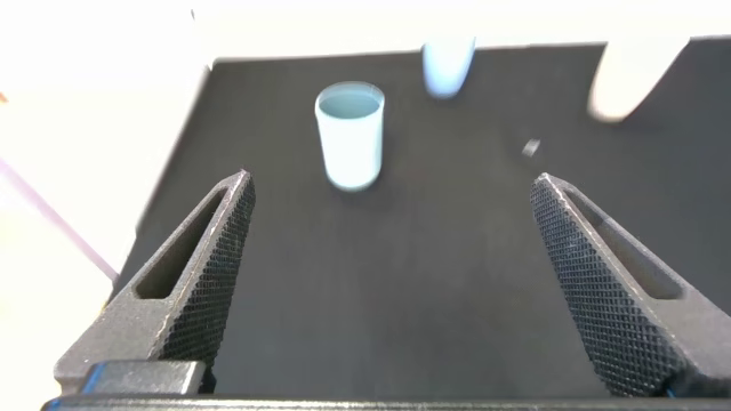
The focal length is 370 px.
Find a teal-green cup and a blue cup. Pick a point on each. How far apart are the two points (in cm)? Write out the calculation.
Teal-green cup: pixel (350, 135), depth ≈ 36.9 cm
Blue cup: pixel (449, 65), depth ≈ 52.4 cm
Offset in the image plane ≈ 18.9 cm
Depth offset = 52.4 - 36.9 = 15.5 cm
Distance = √(offset in the image plane² + depth offset²) = √(18.9² + 15.5²) = 24.4 cm
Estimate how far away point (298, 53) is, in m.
0.682
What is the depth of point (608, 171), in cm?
44.3
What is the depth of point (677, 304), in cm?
7.2
